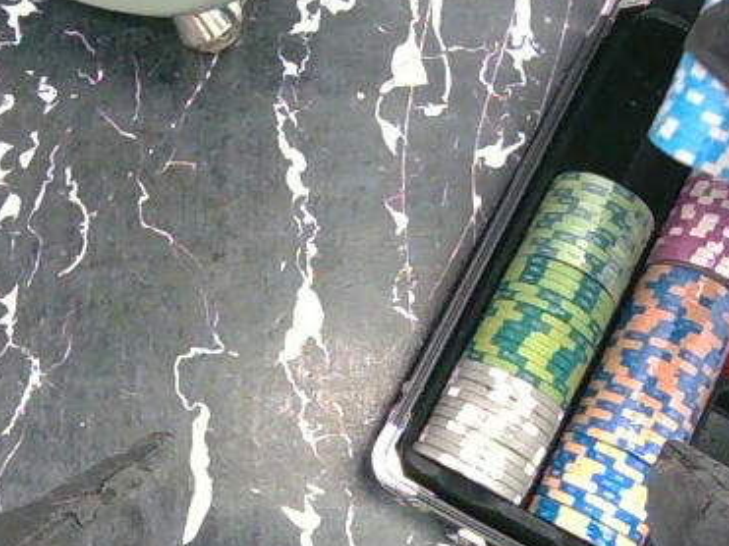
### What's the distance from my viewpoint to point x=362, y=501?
29.8 cm

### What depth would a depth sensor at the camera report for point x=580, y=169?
31.6 cm

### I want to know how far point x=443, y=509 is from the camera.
26.4 cm

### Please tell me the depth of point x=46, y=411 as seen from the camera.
29.6 cm

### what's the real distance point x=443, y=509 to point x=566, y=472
4.2 cm

